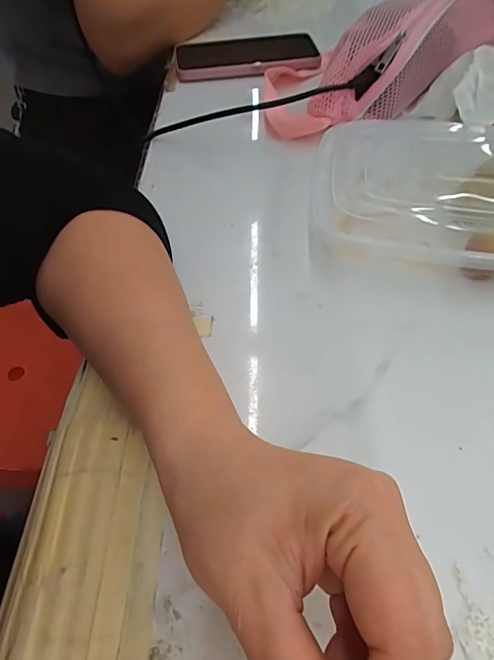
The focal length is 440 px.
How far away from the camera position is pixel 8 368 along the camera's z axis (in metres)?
0.627

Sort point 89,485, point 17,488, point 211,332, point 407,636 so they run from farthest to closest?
point 17,488
point 211,332
point 89,485
point 407,636

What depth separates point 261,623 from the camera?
0.444 feet

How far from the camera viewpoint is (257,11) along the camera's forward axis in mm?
609

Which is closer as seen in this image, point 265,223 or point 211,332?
point 211,332

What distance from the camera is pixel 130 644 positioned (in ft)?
0.637

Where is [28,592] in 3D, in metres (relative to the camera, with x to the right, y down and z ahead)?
(-0.101, 0.121, 0.205)

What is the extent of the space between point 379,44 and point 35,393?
1.912 feet

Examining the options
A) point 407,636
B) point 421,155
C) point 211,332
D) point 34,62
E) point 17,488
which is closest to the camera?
point 407,636

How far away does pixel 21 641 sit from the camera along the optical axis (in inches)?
7.55

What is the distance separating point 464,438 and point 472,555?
6.0 centimetres

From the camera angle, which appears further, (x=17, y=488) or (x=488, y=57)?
(x=17, y=488)

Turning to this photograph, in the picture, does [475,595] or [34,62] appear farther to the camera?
[34,62]

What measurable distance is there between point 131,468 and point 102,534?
34mm

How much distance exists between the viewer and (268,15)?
602 mm

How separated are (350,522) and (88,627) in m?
0.136

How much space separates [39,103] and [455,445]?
0.784 m

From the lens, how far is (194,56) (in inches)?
19.60

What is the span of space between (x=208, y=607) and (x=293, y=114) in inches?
15.09

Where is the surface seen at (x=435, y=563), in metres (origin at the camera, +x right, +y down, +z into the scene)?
(0.089, 0.111, 0.211)

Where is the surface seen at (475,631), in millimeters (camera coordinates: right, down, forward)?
(100, 132, 195)

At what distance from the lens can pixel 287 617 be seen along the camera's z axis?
0.135 meters

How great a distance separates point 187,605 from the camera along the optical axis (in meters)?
0.205
